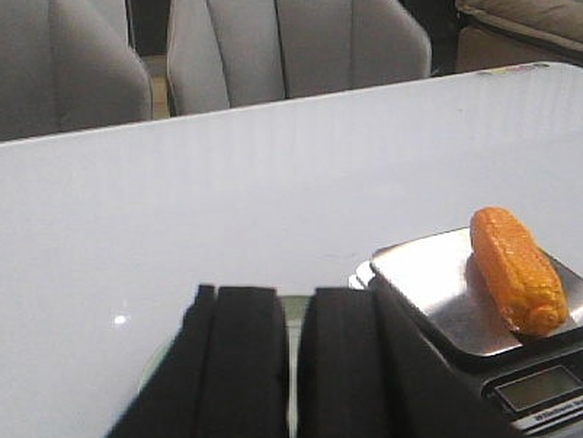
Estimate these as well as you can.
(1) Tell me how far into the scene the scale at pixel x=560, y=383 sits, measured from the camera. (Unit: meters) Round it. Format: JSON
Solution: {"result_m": 0.45}
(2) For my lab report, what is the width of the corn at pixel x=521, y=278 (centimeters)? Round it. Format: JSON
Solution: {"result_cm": 4}
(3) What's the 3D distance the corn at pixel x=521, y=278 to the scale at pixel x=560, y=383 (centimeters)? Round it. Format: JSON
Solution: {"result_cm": 7}
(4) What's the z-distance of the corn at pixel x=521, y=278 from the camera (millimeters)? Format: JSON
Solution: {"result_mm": 468}
